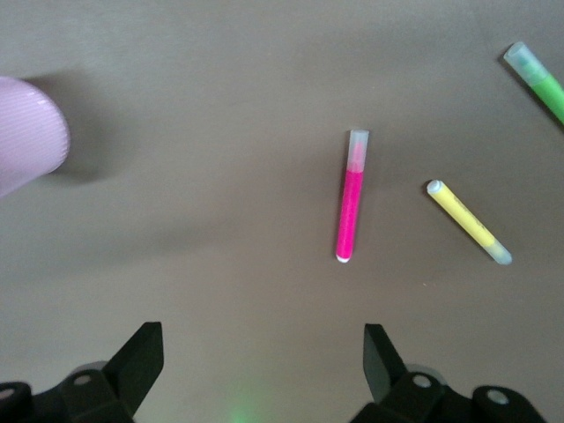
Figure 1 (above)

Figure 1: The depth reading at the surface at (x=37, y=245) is 13 inches.
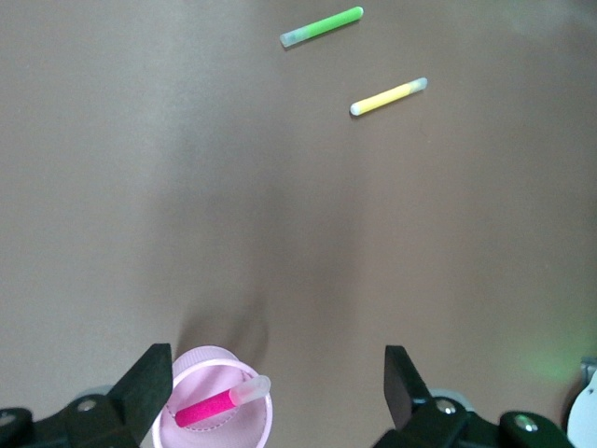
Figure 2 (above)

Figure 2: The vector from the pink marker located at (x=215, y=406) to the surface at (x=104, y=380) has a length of 5 inches.
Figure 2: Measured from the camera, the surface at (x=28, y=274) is 13 inches away.
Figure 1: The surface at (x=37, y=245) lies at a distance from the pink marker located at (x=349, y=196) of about 12 inches.
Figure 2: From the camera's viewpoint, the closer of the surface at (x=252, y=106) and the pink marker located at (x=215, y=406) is the pink marker located at (x=215, y=406).
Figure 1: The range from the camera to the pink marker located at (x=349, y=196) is 13 inches.
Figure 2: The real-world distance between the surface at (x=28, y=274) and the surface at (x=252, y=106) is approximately 11 inches.
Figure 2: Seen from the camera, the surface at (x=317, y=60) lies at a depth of 18 inches.
